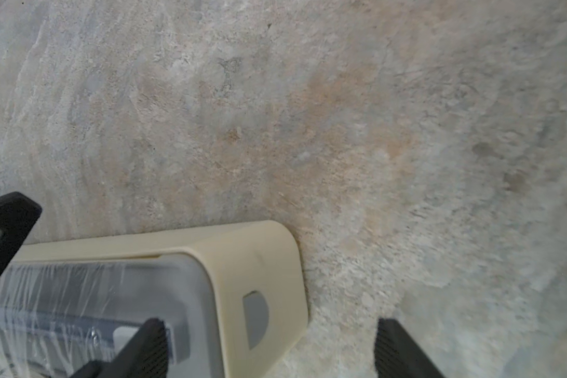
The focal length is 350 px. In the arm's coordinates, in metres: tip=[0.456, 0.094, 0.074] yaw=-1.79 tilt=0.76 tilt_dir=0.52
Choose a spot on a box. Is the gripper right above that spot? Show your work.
Box: pixel (254, 269)
Where the gripper would land: (357, 279)
Offset right in the picture ≈ -0.024 m
Offset up in the picture ≈ 0.009 m
Picture right, in the arm's axes = (cos(yaw), sin(yaw)) = (cos(-1.79), sin(-1.79)) = (-0.217, -0.976)
Picture up, in the arm's axes = (-sin(yaw), cos(yaw)) = (0.976, -0.217)
Move = offset right × picture right + offset up × picture up = -0.024 × (-0.217, -0.976) + 0.009 × (0.976, -0.217) = (0.014, 0.021) m
Target = tip + move = (0.456, 0.094) + (0.014, 0.021) = (0.470, 0.115) m
Distance to move = √(0.014² + 0.021²) = 0.025 m
Lined up (within 0.02 m)? 0.025 ≥ 0.02, so no
